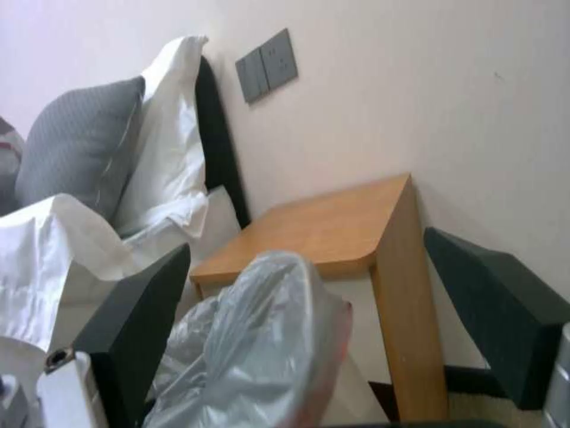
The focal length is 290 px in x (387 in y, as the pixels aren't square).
<question>Point 188,24 is further than point 362,279 by how much? Answer in a sentence.</question>
<answer>Along the optical axis, point 188,24 is offset behind point 362,279 by 0.42 meters.</answer>
<question>depth from camera for point 208,38
Answer in a sentence.</question>
<answer>Seen from the camera, point 208,38 lies at a depth of 0.81 meters.</answer>
<question>Which lies at a shorter distance from the camera: point 408,276 or point 193,283? Answer in a sentence.</question>
<answer>Of point 193,283 and point 408,276, the one nearer the lens is point 408,276.</answer>
<question>please estimate depth for point 544,195
Answer in a sentence.</question>
<answer>Relative to the camera, point 544,195 sits at a depth of 0.54 meters.</answer>
<question>What's the camera depth reading for point 553,144? Tell me briefly.</question>
<answer>Point 553,144 has a depth from the camera of 0.51 meters.</answer>
